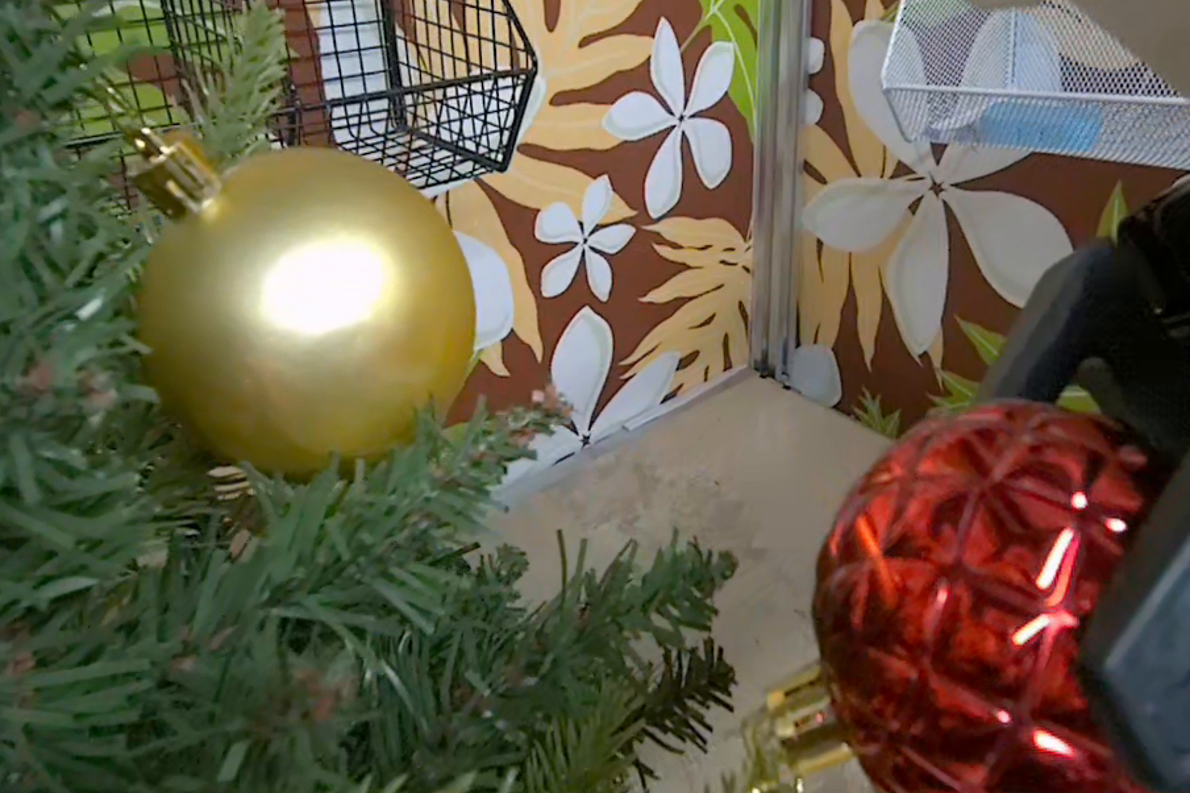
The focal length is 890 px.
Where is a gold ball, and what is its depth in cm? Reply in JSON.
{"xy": [306, 310], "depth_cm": 14.1}
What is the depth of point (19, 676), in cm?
12.9
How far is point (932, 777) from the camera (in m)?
0.100
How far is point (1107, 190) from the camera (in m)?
0.611
